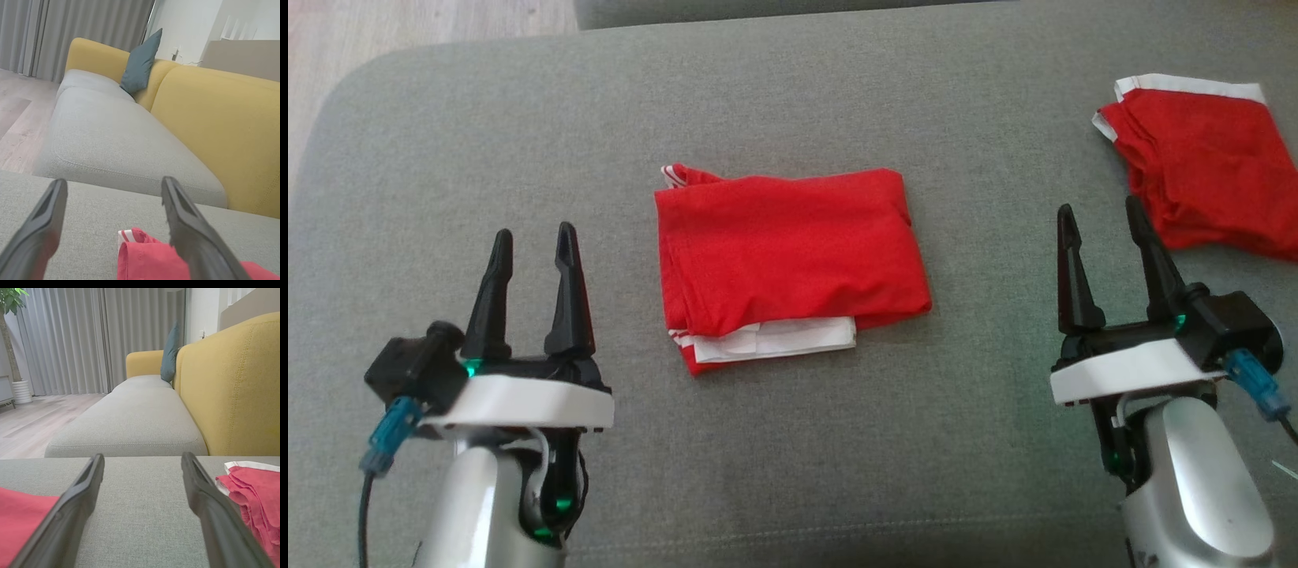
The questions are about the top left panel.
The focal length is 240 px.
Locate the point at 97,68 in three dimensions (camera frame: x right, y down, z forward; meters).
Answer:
(-0.486, -0.801, 2.765)

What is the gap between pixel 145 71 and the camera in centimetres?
183.7

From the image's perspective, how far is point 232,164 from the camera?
0.82m

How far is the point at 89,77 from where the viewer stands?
2176 millimetres

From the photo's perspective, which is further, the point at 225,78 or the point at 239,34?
the point at 239,34

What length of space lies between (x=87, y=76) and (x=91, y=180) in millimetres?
1799

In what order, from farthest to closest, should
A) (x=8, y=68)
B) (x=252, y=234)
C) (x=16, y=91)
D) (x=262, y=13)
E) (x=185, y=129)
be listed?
(x=8, y=68), (x=16, y=91), (x=262, y=13), (x=185, y=129), (x=252, y=234)

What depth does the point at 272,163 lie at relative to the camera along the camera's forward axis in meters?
0.70

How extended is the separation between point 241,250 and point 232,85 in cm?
75.1

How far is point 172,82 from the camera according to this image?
4.860 feet

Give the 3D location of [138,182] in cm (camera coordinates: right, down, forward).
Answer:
(-0.4, 11.1, 62.8)

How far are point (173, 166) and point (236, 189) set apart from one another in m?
0.22

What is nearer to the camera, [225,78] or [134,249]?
[134,249]

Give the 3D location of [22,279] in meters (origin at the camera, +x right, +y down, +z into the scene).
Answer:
(-0.030, 0.035, 0.055)

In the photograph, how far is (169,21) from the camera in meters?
2.78

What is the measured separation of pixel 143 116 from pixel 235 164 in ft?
1.85

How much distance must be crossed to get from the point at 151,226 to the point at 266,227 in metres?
0.28

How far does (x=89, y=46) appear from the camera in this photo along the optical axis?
8.914ft

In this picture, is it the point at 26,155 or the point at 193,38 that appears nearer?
the point at 26,155

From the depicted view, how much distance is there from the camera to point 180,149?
2.978 feet

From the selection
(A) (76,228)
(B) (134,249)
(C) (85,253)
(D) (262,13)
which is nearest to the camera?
(B) (134,249)

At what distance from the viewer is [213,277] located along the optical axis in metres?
0.06

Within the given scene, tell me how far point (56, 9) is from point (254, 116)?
3271 mm
